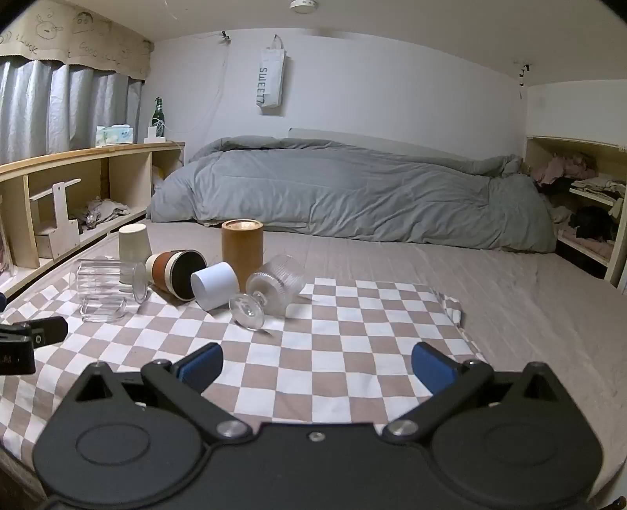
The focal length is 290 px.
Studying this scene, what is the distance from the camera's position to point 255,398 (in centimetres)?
28.5

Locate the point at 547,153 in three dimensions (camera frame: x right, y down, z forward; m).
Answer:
(1.425, -0.741, 1.297)

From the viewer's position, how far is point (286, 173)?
1.14 metres

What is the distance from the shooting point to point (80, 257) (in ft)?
2.10

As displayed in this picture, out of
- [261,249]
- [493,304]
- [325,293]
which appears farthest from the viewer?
[493,304]

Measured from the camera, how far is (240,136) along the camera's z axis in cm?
126.5

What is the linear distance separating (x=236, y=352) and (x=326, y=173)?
97.4 cm

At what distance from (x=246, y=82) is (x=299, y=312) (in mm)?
1323

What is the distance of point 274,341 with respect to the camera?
0.38 m

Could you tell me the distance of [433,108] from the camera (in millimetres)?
1281

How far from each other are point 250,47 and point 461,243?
1399 millimetres

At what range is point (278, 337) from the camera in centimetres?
38.6

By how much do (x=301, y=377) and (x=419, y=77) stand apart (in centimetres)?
154.5

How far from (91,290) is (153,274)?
15.3 cm

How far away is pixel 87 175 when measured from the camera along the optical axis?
898 mm

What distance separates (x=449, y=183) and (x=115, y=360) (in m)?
1.37

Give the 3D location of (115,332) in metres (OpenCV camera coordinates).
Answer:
(-0.295, 0.088, 0.341)

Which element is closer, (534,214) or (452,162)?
(534,214)

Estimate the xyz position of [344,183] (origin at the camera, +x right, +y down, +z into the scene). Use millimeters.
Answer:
(100, -358, 1147)

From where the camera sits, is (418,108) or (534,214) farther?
(418,108)

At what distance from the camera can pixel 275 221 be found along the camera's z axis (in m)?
1.08

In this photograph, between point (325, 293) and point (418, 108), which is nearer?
point (325, 293)

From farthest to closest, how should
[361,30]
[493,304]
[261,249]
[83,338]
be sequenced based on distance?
[361,30]
[493,304]
[261,249]
[83,338]
